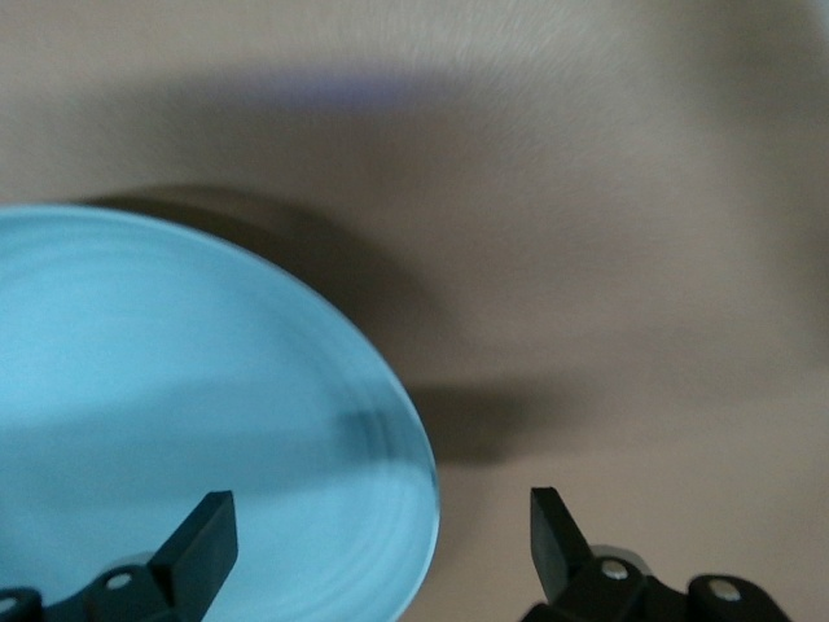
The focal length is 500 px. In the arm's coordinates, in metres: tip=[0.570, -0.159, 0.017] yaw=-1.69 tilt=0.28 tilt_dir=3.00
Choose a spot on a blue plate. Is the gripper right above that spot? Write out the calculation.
Blue plate: pixel (174, 369)
Where the gripper would land: (387, 457)
Gap right in the image ≈ -0.073 m
Gap up in the image ≈ 0.035 m
Image right, in the arm's axes = (cos(yaw), sin(yaw)) = (cos(-1.69), sin(-1.69)) = (-0.119, -0.993)
Image up, in the arm's axes = (-sin(yaw), cos(yaw)) = (0.993, -0.119)
Move = gap right * image right + gap up * image up = -0.073 * (-0.119, -0.993) + 0.035 * (0.993, -0.119) = (0.043, 0.068) m
New position = tip + move = (0.570, -0.159) + (0.043, 0.068) = (0.613, -0.091) m
Length of the move = sqrt(0.043^2 + 0.068^2) = 0.080 m
Lined up (within 0.02 m)? 0.080 >= 0.02, so no
